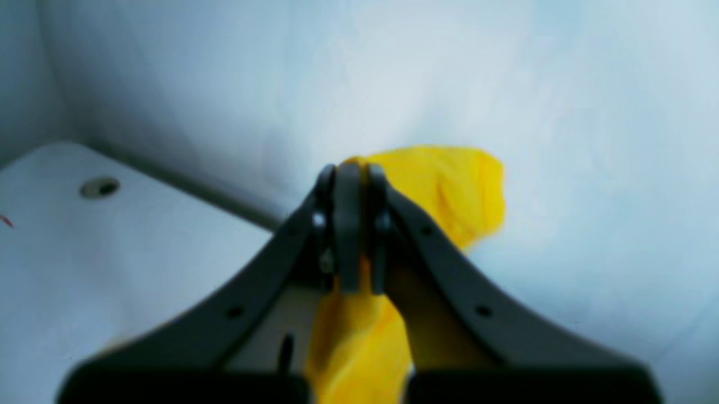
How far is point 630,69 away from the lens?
0.36 metres

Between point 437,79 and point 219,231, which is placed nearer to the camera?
point 437,79

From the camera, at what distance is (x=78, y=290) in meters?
0.48

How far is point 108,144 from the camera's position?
0.77 m

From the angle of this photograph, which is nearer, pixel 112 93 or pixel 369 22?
pixel 369 22

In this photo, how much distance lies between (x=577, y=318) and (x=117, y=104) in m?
1.05

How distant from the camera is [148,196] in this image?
64.3cm

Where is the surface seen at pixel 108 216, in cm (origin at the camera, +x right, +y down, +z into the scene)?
(-48.7, 2.8, 59.1)

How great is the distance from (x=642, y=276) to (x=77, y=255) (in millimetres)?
939

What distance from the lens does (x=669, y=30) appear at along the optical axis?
1.082ft

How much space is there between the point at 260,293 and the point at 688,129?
52.8 centimetres

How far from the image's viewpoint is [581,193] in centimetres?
44.7

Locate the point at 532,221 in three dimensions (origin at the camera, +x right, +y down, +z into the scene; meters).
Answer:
(0.276, 0.031, 0.494)

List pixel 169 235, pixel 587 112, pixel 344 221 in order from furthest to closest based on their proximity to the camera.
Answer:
pixel 169 235, pixel 587 112, pixel 344 221

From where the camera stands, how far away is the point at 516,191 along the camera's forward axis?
0.48 metres

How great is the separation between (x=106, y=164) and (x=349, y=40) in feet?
2.04

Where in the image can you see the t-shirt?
[450, 191]

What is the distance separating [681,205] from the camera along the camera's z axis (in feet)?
1.35
